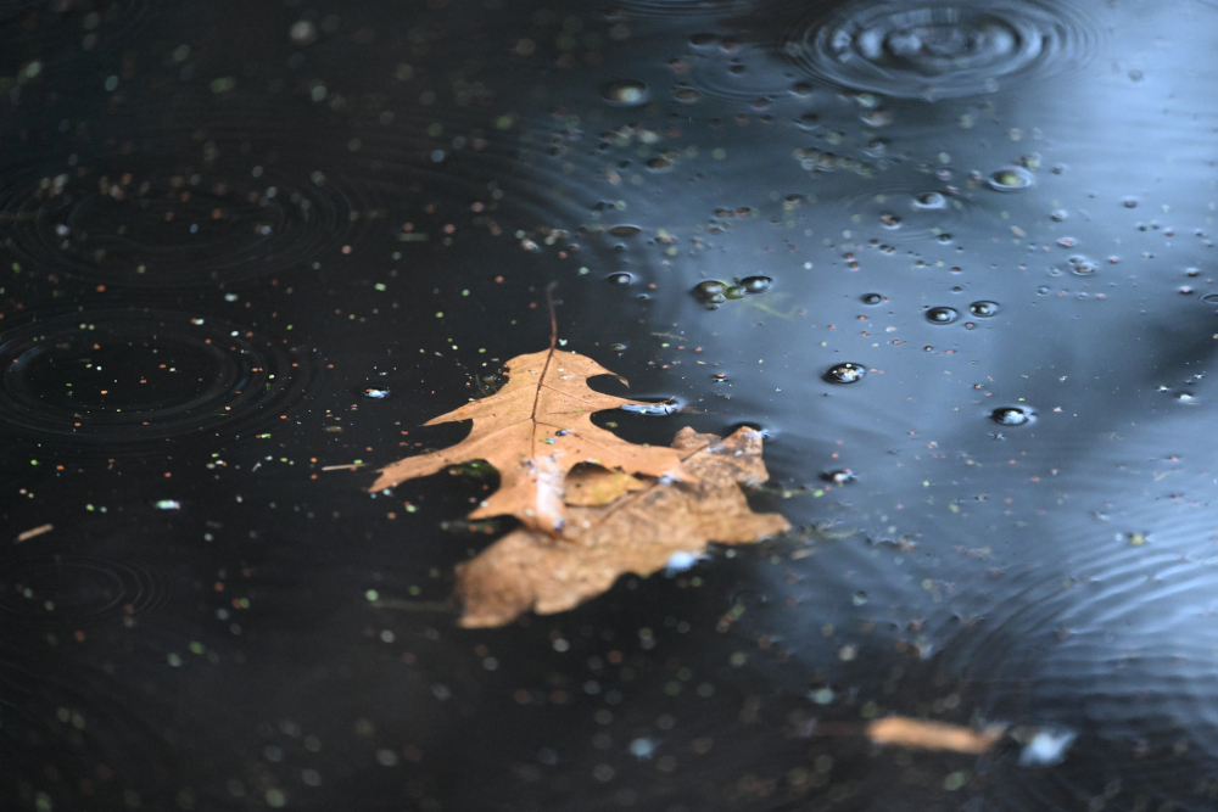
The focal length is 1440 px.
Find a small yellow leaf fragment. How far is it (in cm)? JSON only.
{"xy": [933, 734], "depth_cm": 45.8}
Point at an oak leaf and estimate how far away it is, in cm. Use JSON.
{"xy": [621, 532], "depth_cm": 50.2}
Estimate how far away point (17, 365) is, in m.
0.58
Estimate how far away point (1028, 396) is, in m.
0.56
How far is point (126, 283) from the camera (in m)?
0.63
